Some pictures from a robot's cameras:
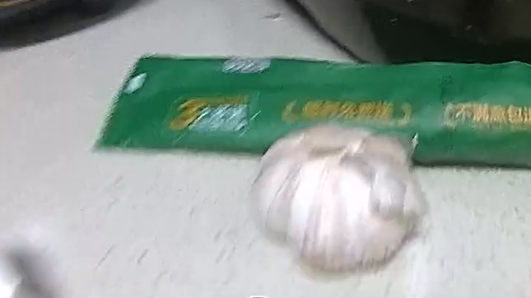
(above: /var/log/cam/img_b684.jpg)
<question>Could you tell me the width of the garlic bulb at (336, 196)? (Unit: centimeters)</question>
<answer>about 5.0 centimetres</answer>
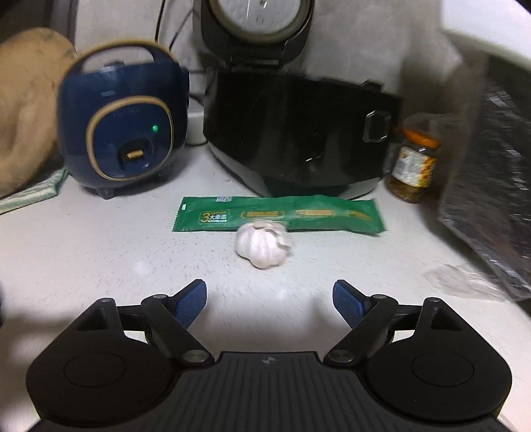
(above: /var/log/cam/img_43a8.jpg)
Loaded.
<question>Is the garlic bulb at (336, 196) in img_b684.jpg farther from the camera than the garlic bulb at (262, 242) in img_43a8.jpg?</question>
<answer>nope</answer>
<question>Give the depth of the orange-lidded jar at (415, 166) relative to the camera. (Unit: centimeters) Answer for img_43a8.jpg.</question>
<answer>about 34.0 centimetres</answer>
